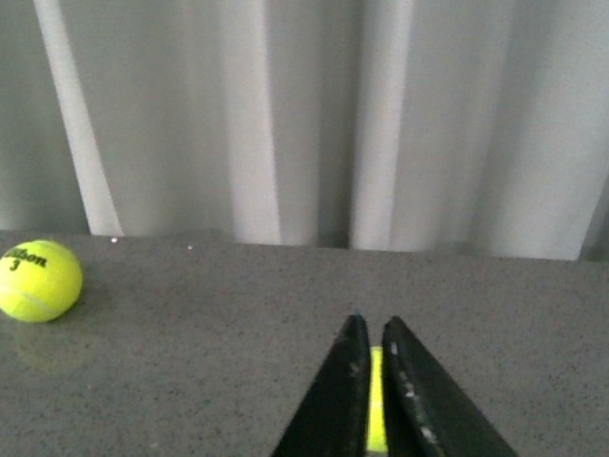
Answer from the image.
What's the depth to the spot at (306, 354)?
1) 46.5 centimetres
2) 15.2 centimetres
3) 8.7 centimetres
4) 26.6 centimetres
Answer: 1
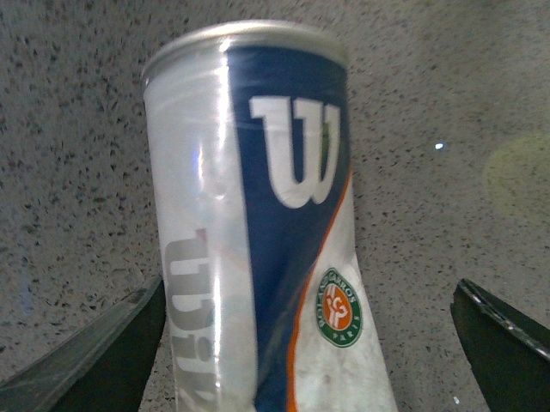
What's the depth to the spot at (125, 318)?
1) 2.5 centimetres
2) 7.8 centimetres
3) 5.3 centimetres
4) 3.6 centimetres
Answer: 2
